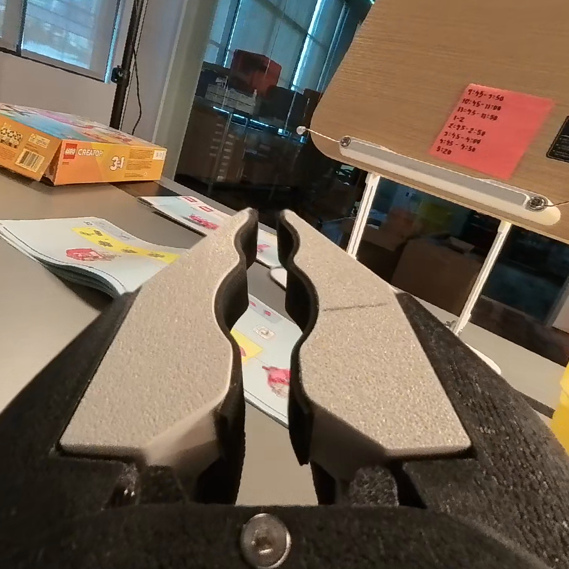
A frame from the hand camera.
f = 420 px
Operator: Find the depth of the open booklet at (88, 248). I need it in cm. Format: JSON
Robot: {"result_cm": 38.4}
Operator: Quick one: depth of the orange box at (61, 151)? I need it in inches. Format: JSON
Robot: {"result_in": 19.6}
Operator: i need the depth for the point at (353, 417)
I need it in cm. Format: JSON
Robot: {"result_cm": 7.1}
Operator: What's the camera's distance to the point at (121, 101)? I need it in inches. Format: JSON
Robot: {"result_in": 39.9}
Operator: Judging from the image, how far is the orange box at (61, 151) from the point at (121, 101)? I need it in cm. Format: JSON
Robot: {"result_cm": 61.5}
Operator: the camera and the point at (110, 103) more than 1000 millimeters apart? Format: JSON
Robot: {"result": true}
